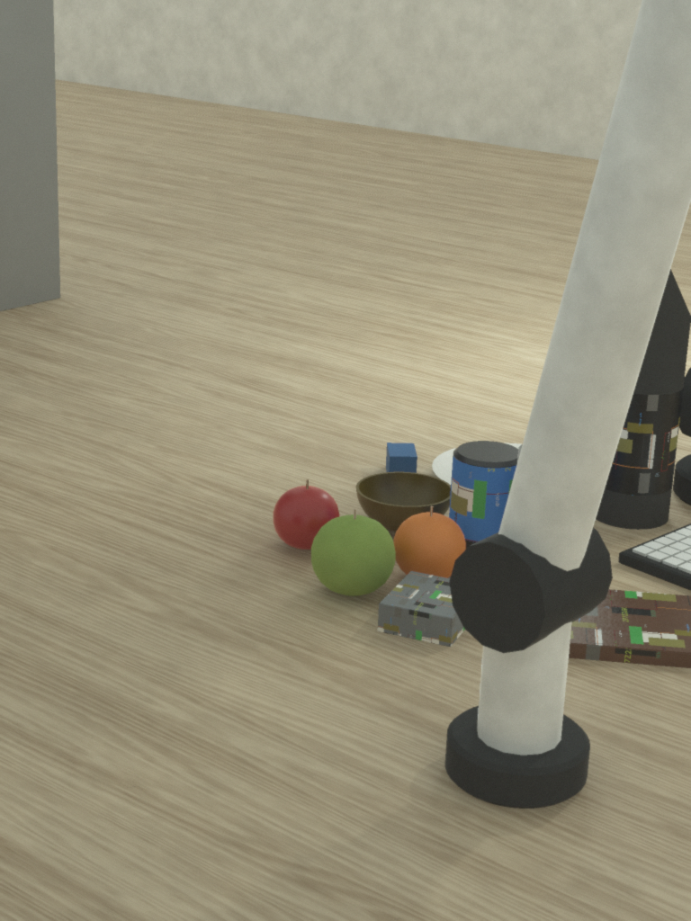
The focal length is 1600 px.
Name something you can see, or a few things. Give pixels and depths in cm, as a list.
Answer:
- block [401, 458]: 185.9 cm
- box [421, 610]: 146.8 cm

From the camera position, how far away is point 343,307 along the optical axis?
2.63 m

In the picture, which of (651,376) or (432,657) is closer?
(432,657)

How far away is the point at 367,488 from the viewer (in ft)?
5.77

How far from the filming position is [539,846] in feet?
3.82

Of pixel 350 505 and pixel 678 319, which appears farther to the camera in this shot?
pixel 350 505

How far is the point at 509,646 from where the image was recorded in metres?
1.17

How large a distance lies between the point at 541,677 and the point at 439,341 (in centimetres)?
130.6

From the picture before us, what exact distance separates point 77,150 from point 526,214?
124.2 cm

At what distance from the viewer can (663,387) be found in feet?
5.58

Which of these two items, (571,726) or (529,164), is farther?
(529,164)

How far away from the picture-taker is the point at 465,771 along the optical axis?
3.998 ft

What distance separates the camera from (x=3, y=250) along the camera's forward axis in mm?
2493

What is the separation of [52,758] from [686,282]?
1.93m

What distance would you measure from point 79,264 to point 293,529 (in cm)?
135.3

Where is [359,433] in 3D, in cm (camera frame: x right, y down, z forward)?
(1.8, -3.5, 202.9)

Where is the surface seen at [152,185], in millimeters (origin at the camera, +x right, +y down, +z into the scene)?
(-437, -622, 3611)

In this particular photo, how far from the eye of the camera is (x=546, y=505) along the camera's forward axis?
113.9 cm
